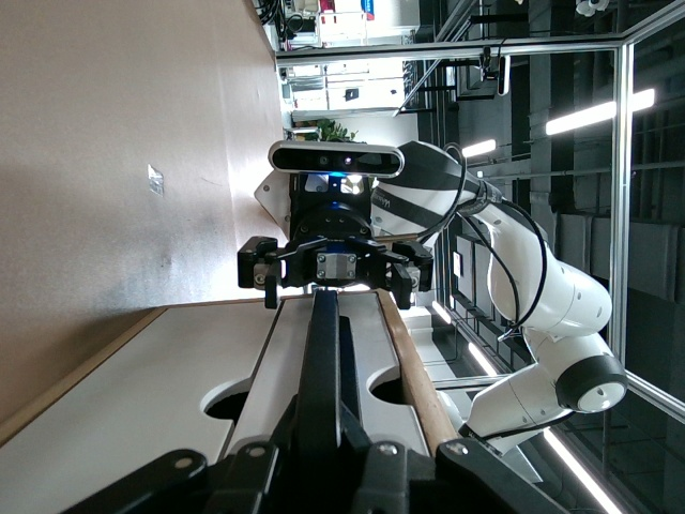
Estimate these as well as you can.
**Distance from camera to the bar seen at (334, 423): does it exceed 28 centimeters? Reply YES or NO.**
NO

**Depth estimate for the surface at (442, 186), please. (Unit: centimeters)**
46.7 centimeters

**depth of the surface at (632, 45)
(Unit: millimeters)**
1414 millimeters

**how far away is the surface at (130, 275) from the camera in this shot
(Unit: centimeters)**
32.9 centimeters

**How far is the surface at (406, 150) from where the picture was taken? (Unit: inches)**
17.5 inches

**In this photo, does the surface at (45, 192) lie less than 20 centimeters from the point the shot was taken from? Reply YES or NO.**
NO

